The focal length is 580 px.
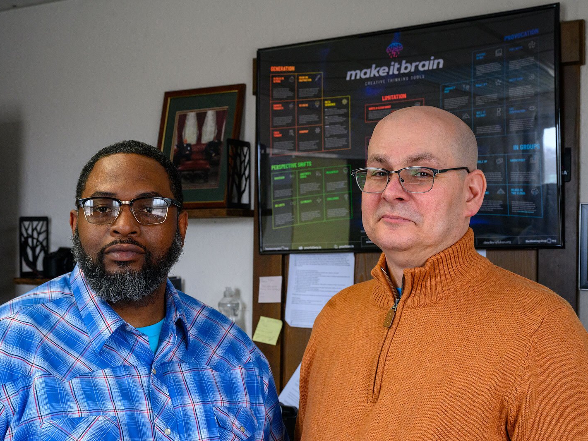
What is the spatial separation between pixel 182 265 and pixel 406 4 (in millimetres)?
1532

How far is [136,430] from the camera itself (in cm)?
120

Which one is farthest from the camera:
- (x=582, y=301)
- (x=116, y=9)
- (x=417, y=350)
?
(x=116, y=9)

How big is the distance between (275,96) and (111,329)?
5.01 feet

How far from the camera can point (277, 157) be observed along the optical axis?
2.52 metres

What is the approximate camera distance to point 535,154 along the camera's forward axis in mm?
2045

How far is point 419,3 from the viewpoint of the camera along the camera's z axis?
2347 millimetres

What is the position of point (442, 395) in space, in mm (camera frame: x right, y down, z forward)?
(272, 322, 1073)

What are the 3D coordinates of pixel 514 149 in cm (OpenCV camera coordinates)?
(78, -25, 208)

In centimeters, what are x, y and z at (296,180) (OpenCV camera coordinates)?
(1, -17, 249)

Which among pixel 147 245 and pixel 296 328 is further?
pixel 296 328

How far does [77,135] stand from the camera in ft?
10.0

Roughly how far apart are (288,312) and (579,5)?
1.61 meters

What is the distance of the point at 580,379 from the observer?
3.21 ft

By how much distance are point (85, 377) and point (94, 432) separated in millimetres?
115

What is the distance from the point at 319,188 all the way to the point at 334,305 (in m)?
1.04

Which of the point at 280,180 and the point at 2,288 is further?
the point at 2,288

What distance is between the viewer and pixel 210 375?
54.4 inches

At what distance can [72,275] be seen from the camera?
54.6 inches

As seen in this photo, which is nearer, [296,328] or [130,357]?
[130,357]

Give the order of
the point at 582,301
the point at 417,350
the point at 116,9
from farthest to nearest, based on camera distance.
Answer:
the point at 116,9 → the point at 582,301 → the point at 417,350

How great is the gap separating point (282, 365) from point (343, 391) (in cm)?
132

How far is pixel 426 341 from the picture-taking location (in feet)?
3.76
